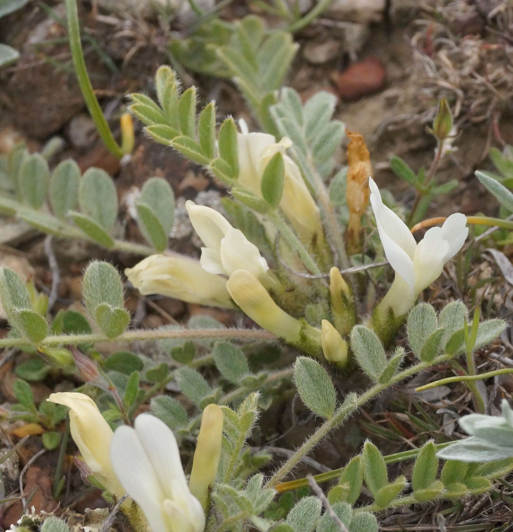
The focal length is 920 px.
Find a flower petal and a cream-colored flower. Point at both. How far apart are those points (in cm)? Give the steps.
Flower petal: pixel (394, 237), depth: about 15.3 cm
Cream-colored flower: pixel (413, 253), depth: about 15.5 cm
Gap across the image: about 0.4 cm
Depth gap = 15.5 - 15.3 = 0.2 cm
Distance = sqrt(gap across the image^2 + depth gap^2) = sqrt(0.4^2 + 0.2^2) = 0.4 cm
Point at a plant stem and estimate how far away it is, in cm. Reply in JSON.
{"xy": [342, 418], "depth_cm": 14.9}
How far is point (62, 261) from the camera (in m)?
0.221
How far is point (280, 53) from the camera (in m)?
0.224
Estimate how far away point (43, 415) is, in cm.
17.6
